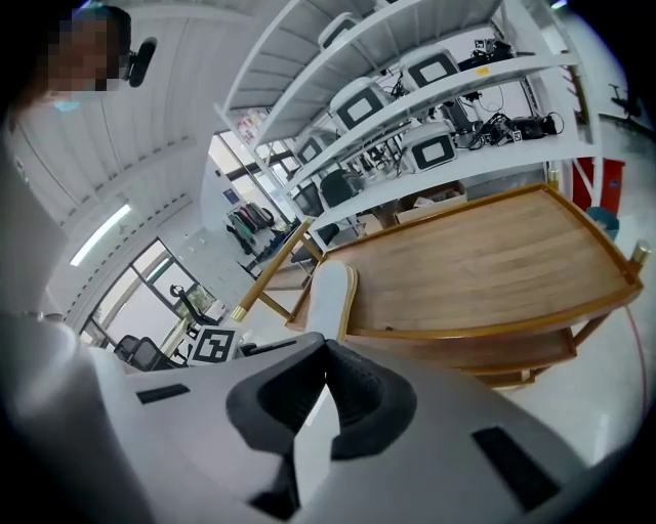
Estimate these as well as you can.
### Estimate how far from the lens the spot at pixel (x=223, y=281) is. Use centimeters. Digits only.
306.8

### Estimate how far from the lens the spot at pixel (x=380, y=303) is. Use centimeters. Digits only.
26.4

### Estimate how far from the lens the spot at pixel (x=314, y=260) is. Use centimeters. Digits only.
198.9

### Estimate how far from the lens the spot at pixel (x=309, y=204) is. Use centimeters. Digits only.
160.8

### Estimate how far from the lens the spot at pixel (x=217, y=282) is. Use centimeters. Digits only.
298.0

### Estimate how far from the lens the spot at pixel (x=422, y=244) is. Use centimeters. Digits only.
29.6

